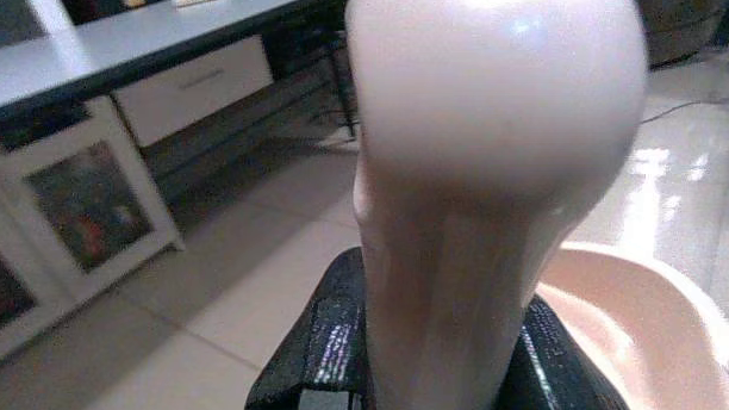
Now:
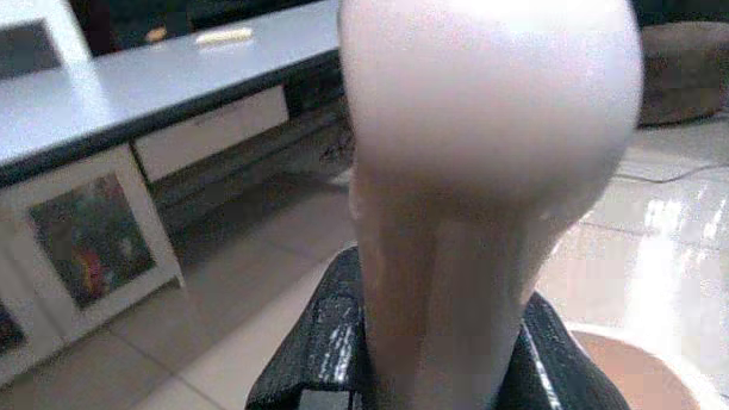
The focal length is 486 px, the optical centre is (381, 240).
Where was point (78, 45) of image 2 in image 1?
[59, 16]
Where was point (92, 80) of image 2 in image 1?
[74, 42]
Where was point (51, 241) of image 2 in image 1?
[51, 208]
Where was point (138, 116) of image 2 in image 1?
[122, 64]
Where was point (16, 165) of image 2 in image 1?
[11, 111]
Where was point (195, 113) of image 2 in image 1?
[176, 62]
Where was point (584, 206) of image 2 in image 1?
on the gripper
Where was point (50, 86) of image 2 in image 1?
[36, 51]
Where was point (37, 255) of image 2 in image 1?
[39, 222]
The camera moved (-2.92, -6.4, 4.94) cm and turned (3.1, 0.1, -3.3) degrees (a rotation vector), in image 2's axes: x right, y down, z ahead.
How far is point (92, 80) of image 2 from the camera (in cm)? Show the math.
In image 1: (74, 42)
Lens distortion: small
With the camera's turn undone = (74, 42) rotated by (-3.1, -0.1, 3.3) degrees = (90, 55)
Shift in y = 55 - 80 = -25 px
Pixels from centre = 55 - 240 = -185 px
Depth = (focal length · move down - pixels from centre · move ahead) / shift = (486 · (-6.4) - (-185) · 4.94) / (-25) = (-3110.4 - (-913.9)) / (-25) = -2196.5 / (-25) = 87.9 cm
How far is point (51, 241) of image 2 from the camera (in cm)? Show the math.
In image 1: (51, 208)
Lens distortion: small
With the camera's turn undone = (51, 208) rotated by (-3.1, -0.1, 3.3) degrees = (52, 215)
Shift in y = 215 - 241 = -26 px
Pixels from centre = 215 - 240 = -25 px
Depth = (focal length · move down - pixels from centre · move ahead) / shift = (486 · (-6.4) - (-25) · 4.94) / (-26) = (-3110.4 - (-123.5)) / (-26) = -2986.9 / (-26) = 114.9 cm
